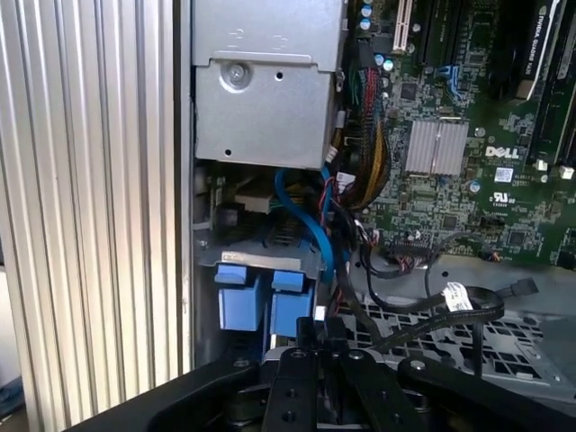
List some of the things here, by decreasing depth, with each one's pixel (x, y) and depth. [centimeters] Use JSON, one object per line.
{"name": "corrugated metal panel", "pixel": [88, 217], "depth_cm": 37.9}
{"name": "black cable", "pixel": [365, 250], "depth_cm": 32.6}
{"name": "green motherboard", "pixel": [512, 187], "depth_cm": 29.4}
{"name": "black cable", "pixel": [477, 337], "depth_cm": 25.7}
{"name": "black cable", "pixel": [343, 217], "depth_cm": 24.0}
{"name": "multicolored wire bundle", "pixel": [373, 174], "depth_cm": 23.0}
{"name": "black cable", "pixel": [348, 292], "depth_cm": 22.4}
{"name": "black cable", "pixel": [493, 309], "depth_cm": 18.5}

